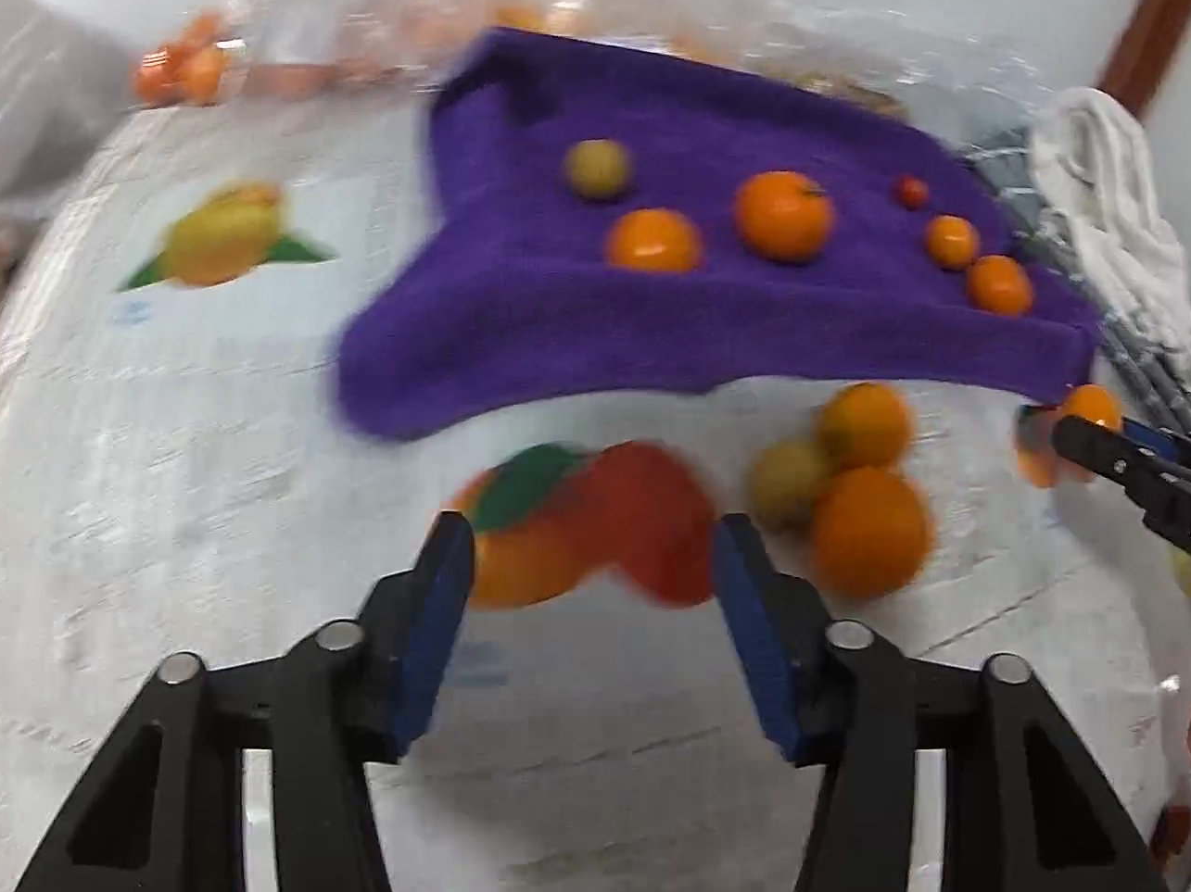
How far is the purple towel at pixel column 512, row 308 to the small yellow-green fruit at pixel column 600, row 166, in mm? 100 mm
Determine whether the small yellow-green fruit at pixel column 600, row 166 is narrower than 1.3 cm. no
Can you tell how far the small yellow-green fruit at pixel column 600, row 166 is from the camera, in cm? 22.5 cm
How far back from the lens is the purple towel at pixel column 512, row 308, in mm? 156 mm
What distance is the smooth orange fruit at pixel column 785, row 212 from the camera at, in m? 0.219 m
